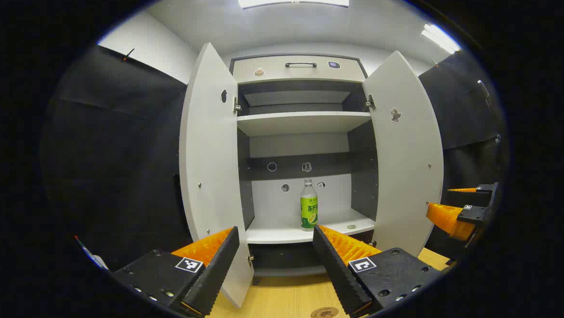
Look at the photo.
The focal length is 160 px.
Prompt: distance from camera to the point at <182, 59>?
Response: 1.101 meters

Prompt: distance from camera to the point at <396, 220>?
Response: 0.317 meters

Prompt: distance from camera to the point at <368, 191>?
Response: 0.527 meters

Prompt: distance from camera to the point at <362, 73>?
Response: 0.453 meters

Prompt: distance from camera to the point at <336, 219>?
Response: 0.585 meters

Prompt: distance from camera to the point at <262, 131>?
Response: 0.610 meters

